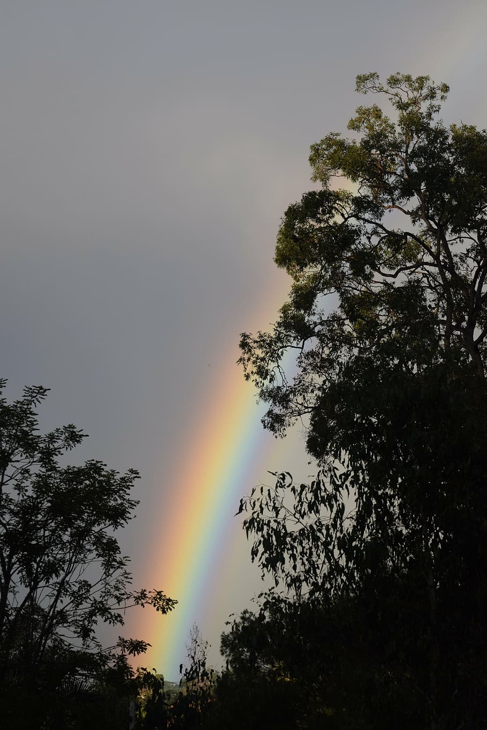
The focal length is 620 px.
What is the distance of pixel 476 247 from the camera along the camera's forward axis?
18.9 meters

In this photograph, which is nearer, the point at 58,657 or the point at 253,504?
the point at 253,504

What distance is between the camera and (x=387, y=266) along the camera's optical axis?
20.5 m

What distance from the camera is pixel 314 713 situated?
1936 centimetres

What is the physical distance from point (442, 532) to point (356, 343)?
12.3m

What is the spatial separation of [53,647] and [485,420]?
11271 mm

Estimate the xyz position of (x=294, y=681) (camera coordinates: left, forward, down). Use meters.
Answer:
(-0.80, 9.78, 5.01)

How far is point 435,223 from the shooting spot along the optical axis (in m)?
19.4

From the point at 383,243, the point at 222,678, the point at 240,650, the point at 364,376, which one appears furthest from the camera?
the point at 240,650

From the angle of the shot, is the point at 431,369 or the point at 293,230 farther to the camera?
the point at 293,230

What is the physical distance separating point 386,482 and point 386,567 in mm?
1026

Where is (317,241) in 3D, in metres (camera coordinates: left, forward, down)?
(-2.42, 20.12, -4.03)

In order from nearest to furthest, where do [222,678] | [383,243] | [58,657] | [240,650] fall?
[58,657] → [222,678] → [383,243] → [240,650]

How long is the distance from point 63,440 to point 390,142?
558 inches

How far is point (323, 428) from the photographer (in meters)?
13.8

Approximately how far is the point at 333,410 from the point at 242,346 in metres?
10.7

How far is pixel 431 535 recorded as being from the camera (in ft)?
24.5

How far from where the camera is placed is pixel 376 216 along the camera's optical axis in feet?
67.3

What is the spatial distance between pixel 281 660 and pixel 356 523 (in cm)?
232

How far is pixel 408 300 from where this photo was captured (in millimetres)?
18734

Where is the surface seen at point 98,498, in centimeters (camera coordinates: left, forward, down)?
(360, 1530, 331)

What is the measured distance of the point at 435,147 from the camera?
19422 mm

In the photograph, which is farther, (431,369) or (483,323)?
(483,323)
